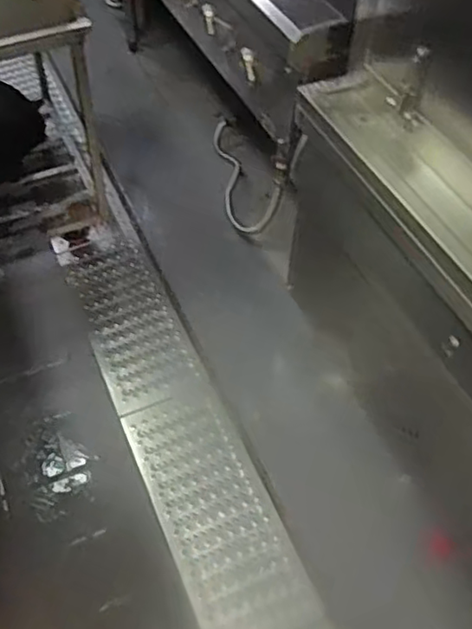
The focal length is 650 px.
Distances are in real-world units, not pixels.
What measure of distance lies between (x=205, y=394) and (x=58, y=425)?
35.4cm

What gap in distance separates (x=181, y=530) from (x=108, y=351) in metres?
0.490

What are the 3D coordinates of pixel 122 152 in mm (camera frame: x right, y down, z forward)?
(-385, -549, 2162)

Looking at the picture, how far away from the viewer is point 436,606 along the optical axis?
4.940 feet

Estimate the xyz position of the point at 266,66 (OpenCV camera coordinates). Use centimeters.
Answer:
(6.0, -50.1, 131.3)

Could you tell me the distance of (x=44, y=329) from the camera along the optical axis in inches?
64.23

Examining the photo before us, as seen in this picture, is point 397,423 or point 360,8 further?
point 397,423

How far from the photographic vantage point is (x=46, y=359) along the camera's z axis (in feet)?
5.269

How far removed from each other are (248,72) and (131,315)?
68.1 cm

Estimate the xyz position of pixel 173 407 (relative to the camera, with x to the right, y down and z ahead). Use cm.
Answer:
(-14.9, 22.2, 152.9)

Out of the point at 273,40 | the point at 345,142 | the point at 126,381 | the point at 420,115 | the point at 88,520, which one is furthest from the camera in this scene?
the point at 126,381

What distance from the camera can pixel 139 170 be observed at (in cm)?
214.7

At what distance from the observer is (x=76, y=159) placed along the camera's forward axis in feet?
6.210

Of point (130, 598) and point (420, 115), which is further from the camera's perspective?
point (130, 598)

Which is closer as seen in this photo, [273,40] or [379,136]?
[379,136]

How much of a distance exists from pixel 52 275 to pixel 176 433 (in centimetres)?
55.3

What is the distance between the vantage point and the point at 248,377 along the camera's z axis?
1845 millimetres

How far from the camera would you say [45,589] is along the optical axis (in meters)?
1.335

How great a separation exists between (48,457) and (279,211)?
0.793 m

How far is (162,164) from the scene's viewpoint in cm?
211.5

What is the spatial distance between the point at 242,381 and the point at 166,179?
2.382ft

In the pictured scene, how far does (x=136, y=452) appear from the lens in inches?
58.16

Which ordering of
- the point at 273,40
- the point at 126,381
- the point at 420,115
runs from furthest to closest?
1. the point at 126,381
2. the point at 273,40
3. the point at 420,115
